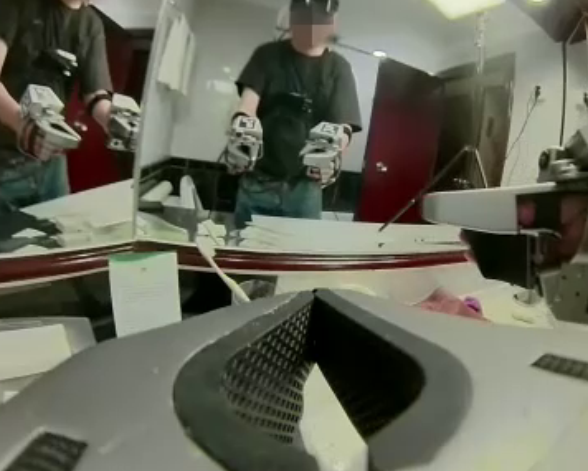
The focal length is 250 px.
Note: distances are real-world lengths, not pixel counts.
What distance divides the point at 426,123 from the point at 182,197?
1963mm

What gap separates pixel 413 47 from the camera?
1596 mm

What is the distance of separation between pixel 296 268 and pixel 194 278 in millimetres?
171

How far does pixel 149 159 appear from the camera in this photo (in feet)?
3.861

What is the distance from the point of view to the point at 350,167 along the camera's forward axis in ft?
6.112

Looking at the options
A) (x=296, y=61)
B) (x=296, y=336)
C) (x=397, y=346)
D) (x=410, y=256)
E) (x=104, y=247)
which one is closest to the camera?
(x=397, y=346)

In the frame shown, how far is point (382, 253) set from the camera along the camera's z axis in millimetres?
488

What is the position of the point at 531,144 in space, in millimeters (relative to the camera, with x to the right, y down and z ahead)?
(1415, -444, 1049)

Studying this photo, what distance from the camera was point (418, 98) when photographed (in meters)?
1.708

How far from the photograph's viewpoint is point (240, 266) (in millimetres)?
414

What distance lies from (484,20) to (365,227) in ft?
3.538

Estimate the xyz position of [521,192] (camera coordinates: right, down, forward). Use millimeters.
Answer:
(156, -20, 133)

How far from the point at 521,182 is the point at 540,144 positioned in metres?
0.259

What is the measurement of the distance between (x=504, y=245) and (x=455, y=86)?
231.6cm

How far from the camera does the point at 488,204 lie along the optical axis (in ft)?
0.489

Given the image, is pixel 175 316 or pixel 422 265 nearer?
pixel 175 316

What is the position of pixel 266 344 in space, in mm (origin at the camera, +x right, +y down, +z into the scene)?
(-8, 34, 78)

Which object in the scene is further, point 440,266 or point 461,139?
point 461,139

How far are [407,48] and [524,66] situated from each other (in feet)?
3.290

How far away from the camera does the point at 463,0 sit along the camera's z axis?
568 millimetres

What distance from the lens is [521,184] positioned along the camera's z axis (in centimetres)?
115.3

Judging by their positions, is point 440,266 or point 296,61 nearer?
point 440,266

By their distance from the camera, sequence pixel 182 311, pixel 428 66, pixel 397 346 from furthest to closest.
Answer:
pixel 428 66, pixel 182 311, pixel 397 346
